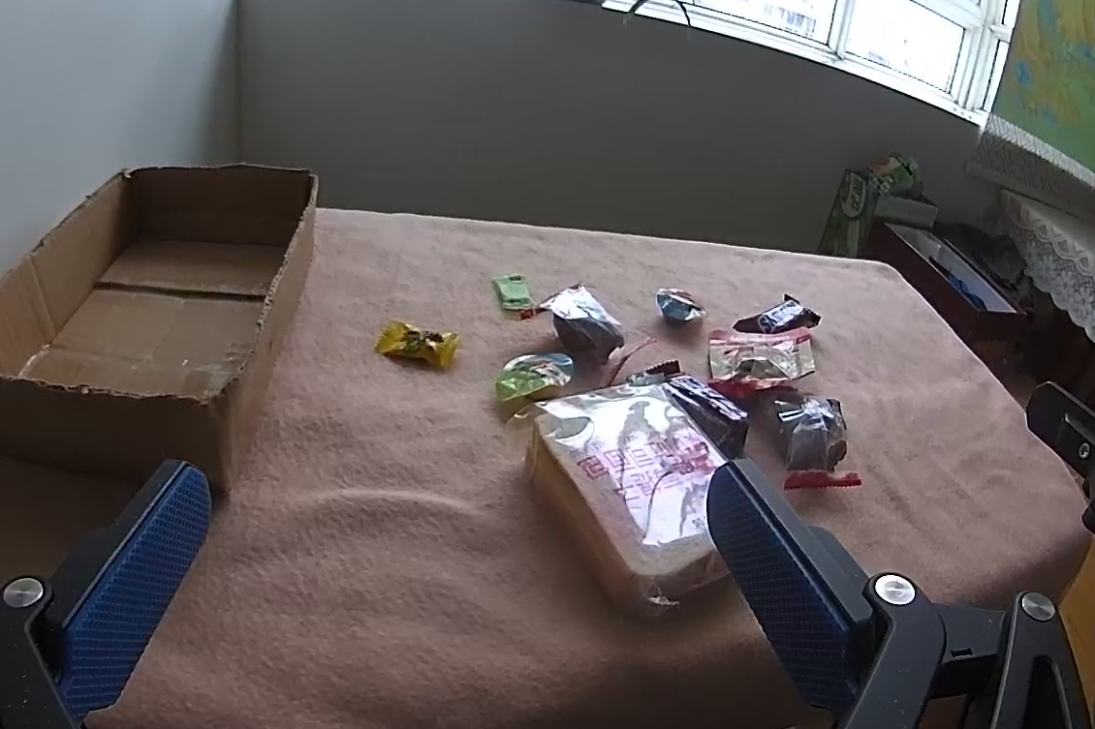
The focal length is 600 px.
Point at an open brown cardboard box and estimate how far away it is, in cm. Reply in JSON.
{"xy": [132, 316], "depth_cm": 35.2}
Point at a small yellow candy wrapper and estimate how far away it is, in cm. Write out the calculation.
Pixel: (418, 343)
Edge pixels: (378, 335), (457, 353)
Size in the image = √((457 - 378)² + (353 - 335)²) = 81 px
True size ≈ 5.1 cm
Distance = focal length · true size / size in the image = 600 · 5.1 / 81 = 37.8 cm
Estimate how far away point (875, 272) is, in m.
0.553
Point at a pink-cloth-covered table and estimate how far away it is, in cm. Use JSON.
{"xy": [374, 577], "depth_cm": 22.6}
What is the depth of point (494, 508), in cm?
26.5
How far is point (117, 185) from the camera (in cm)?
40.3
